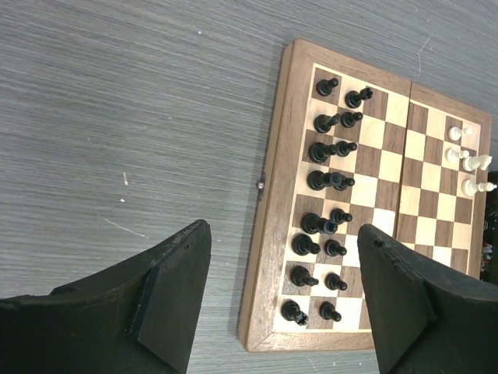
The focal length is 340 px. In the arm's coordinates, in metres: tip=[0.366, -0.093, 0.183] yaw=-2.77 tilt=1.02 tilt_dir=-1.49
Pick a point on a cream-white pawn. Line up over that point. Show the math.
Cream-white pawn: at (473, 163)
Where the gripper would land: (205, 223)
Error right in the image ≈ 0.304 m
Error up in the image ≈ 0.068 m
Image right, in the arm's axes = (cos(yaw), sin(yaw)) = (cos(-2.77), sin(-2.77)) = (-0.932, -0.363)
Image up, in the arm's axes = (-sin(yaw), cos(yaw)) = (0.363, -0.932)
Move = error right × image right + error up × image up = 0.304 × (-0.932, -0.363) + 0.068 × (0.363, -0.932) = (-0.259, -0.174) m
New position = tip + move = (0.366, -0.093) + (-0.259, -0.174) = (0.107, -0.267) m
Length of the move = √((-0.259)² + (-0.174)²) = 0.312 m
Lined up before moving (within 0.02 m)? 0.312 ≥ 0.02, so no
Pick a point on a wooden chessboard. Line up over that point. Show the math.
Wooden chessboard: at (404, 198)
Where the gripper would land: (205, 223)
Error right in the image ≈ 0.206 m
Error up in the image ≈ 0.026 m
Image right, in the arm's axes = (cos(yaw), sin(yaw)) = (cos(-2.77), sin(-2.77)) = (-0.932, -0.363)
Image up, in the arm's axes = (-sin(yaw), cos(yaw)) = (0.363, -0.932)
Move = error right × image right + error up × image up = 0.206 × (-0.932, -0.363) + 0.026 × (0.363, -0.932) = (-0.183, -0.099) m
New position = tip + move = (0.366, -0.093) + (-0.183, -0.099) = (0.183, -0.192) m
Length of the move = √((-0.183)² + (-0.099)²) = 0.208 m
Lined up before moving (within 0.02 m)? 0.208 ≥ 0.02, so no
